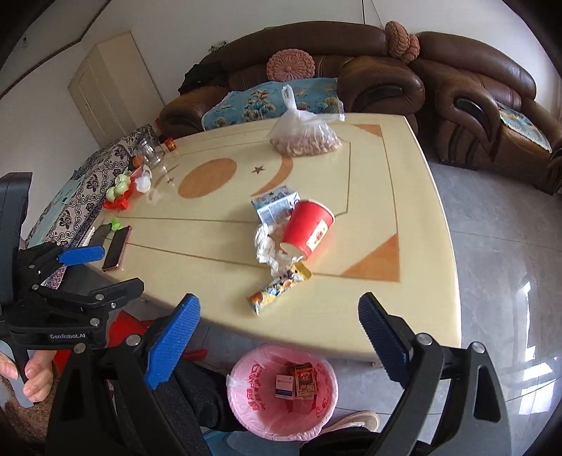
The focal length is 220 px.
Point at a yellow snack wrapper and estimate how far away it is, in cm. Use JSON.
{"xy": [297, 273], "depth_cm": 32.9}
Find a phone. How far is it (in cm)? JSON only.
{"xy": [116, 249], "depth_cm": 51.9}
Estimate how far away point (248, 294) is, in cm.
35.7
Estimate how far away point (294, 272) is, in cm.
33.0
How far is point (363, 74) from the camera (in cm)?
80.9
